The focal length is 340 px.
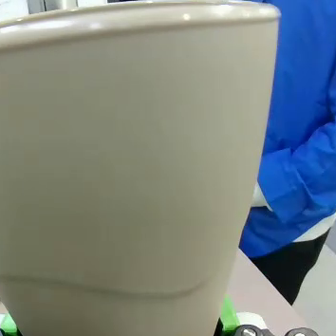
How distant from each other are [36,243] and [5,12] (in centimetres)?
433.2

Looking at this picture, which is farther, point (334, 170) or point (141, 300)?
point (334, 170)

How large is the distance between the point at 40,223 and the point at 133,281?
2.4cm

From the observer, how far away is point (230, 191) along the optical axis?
0.069 m

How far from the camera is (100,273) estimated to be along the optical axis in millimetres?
68

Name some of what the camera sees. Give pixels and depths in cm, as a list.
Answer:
- held tan cup (97, 190): 5.7 cm

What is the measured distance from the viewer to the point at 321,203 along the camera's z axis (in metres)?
0.545

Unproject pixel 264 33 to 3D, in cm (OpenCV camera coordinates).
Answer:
(1.8, -2.4, 5.8)

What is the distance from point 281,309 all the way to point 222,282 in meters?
0.341

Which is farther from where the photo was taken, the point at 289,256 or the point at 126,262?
the point at 289,256

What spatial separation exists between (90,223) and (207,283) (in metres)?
0.036

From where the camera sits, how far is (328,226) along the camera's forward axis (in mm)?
647

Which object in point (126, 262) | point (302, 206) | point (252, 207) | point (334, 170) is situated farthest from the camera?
point (252, 207)

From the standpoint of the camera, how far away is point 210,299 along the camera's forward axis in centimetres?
8.6

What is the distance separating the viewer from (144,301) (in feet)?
0.244

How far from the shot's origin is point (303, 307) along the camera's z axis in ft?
4.535

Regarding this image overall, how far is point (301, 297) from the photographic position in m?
1.434

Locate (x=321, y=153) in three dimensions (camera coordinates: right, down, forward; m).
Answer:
(0.247, -0.026, 0.520)
